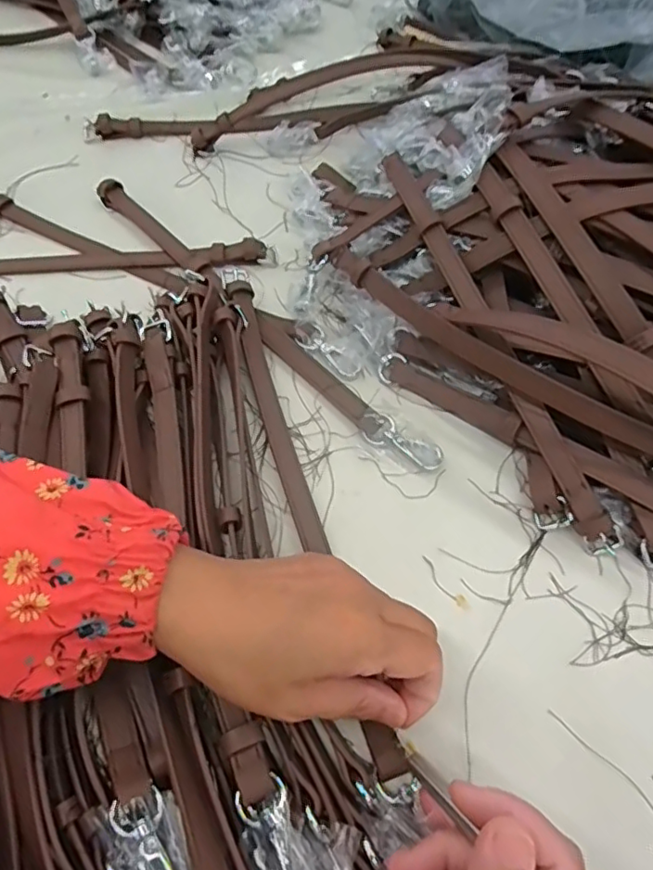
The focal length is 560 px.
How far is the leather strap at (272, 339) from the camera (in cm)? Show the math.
Edge pixels: (97, 191), (435, 471)
True size ≈ 33.7 cm
Apparent size = √((435 - 97)² + (471 - 191)²) = 439 px
Depth = focal length × true size / apparent size = 560 × 33.7 / 439 = 43.0 cm
